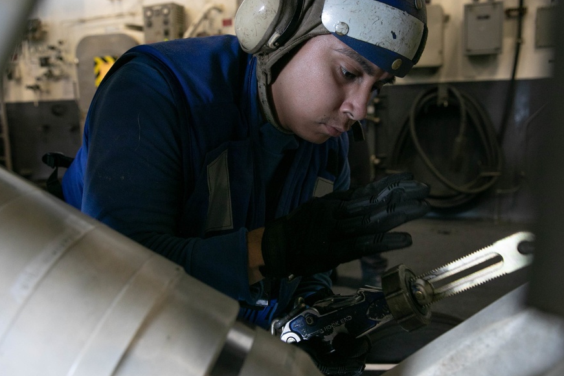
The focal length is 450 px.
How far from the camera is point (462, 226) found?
332 centimetres

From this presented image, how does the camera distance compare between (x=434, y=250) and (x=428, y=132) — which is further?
(x=428, y=132)

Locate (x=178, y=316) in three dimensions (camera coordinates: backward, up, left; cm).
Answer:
(-33, -9, 8)

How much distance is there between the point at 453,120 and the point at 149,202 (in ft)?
10.5

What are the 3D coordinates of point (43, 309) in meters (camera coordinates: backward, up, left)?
(-0.31, -0.08, 0.16)

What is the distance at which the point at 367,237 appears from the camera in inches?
28.9

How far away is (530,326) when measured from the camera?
35 cm

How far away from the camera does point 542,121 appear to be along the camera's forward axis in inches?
11.9

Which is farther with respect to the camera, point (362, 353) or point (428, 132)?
point (428, 132)

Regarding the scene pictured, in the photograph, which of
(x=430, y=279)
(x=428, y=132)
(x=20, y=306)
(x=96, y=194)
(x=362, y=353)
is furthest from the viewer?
(x=428, y=132)

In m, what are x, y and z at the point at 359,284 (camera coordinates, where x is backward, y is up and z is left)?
(-2.45, -0.52, -0.42)

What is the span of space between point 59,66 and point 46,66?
0.12 meters

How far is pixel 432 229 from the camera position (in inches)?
129

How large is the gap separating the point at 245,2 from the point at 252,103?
0.72 ft

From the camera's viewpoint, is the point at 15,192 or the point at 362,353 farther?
the point at 362,353

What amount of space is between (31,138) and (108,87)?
4.39 meters

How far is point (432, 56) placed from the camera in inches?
128

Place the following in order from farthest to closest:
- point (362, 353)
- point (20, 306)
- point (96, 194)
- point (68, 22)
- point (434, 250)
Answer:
point (68, 22) > point (434, 250) > point (362, 353) > point (96, 194) > point (20, 306)

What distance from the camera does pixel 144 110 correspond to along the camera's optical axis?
0.82m

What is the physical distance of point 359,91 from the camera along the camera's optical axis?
945 mm

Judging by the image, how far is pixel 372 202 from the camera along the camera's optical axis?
2.44 feet

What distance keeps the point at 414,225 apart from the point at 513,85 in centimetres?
125

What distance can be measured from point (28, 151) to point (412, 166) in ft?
12.5
